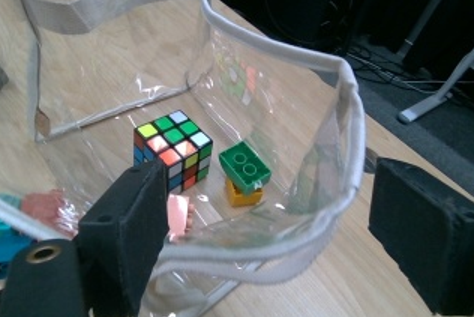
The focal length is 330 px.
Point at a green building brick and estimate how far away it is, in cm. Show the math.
Position in the image: (245, 163)
Opposite edges: (229, 148), (260, 188)
Size in the image = sqrt((260 - 229)^2 + (188 - 148)^2) = 51 px
Real size: about 5.3 cm
Depth = focal length * real size / size in the image = 330 * 5.3 / 51 = 34.3 cm
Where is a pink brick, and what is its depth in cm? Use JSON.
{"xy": [180, 217], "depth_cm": 29.4}
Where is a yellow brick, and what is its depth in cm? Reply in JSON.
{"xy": [242, 196], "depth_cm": 32.8}
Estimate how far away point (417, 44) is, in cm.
185.5
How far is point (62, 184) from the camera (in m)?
0.317
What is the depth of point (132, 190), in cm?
7.9
